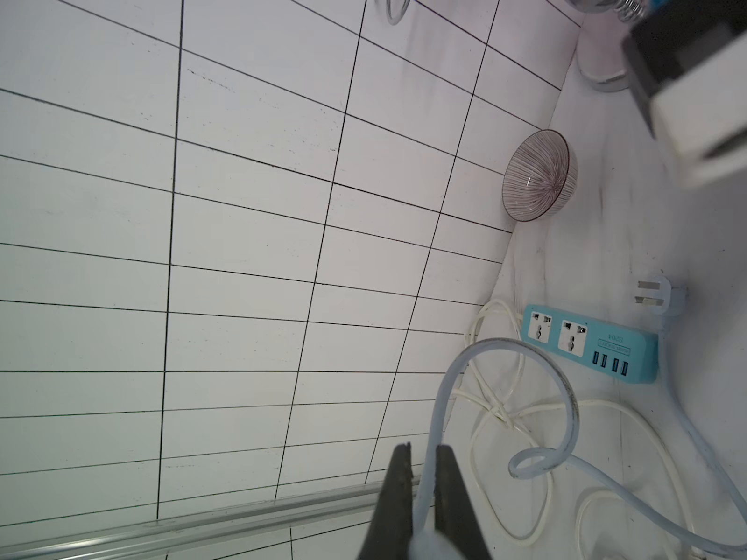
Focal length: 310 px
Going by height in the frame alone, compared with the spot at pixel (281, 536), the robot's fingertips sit higher.
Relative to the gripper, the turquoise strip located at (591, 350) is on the right.
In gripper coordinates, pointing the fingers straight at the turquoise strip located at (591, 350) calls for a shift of 7.2 inches right and 4.9 inches down.
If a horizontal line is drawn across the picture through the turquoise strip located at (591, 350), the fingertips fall below it.
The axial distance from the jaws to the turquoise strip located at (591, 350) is 8.2 inches.
